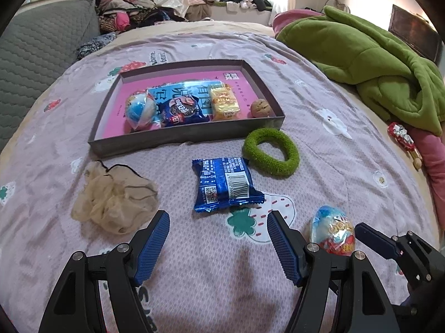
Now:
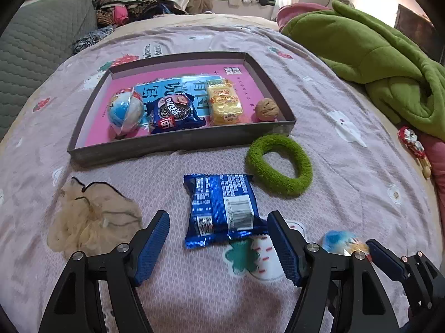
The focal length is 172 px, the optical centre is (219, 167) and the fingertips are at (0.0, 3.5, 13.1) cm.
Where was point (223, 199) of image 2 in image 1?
[225, 175]
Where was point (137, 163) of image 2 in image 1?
[152, 152]
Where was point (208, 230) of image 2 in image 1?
[213, 197]
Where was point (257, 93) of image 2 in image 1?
[252, 95]
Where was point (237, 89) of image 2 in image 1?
[235, 92]
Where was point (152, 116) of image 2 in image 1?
[164, 114]
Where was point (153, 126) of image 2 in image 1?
[164, 123]
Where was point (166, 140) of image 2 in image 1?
[176, 133]
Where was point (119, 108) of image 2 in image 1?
[136, 106]
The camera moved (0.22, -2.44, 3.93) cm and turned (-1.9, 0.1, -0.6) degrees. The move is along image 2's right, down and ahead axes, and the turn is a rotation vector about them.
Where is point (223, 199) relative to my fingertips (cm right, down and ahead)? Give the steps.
Match in image 1: (225, 175)
Lens distortion: small
Without the rotation = (225, 175) rotated by (1.9, -0.1, 0.6) degrees = (225, 169)
Parallax in y = 169 - 199 = -30 px
Pixels from centre = 169 - 167 = 2 px
Depth = (focal length * move down - pixels from centre * move ahead) / parallax = (172 * (-2.44) - 2 * 3.93) / (-30) = (-419.68 - 7.86) / (-30) = -427.54 / (-30) = 14.3 cm
Right of the camera = (x - centre x) * depth / focal length = (223 - 219) * 14.3 / 172 = 0.3 cm
Down from the camera = (y - centre y) * depth / focal length = (199 - 167) * 14.3 / 172 = 2.7 cm
Offset = (right, down, depth) - fingertips = (0.3, 2.7, 14.3) - (0.0, 3.5, 13.1) = (0.3, -0.8, 1.2) cm
Is that point where the fingertips would close? maybe
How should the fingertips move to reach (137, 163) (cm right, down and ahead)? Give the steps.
Match in image 1: (152, 152)
Lens distortion: too large to triangulate
Depth by eye ≈ 18.2 cm
Right of the camera ≈ -9.4 cm
Down from the camera ≈ -0.5 cm
Offset = (right, down, depth) - fingertips = (-9.4, -0.5, 18.2) - (0.0, 3.5, 13.1) = (-9.4, -4.0, 5.1) cm
Is that point where the fingertips would close? no
